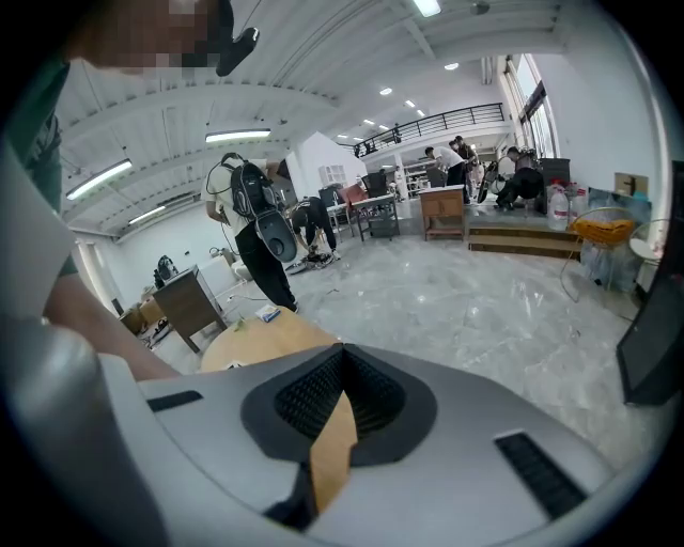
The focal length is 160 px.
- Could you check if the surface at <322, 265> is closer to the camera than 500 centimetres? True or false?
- true
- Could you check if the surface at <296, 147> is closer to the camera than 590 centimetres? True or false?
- true
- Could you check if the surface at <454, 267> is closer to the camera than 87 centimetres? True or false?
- false
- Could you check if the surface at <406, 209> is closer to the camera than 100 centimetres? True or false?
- false
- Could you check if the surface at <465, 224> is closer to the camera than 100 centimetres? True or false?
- false
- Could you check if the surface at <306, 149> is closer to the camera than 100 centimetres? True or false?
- false
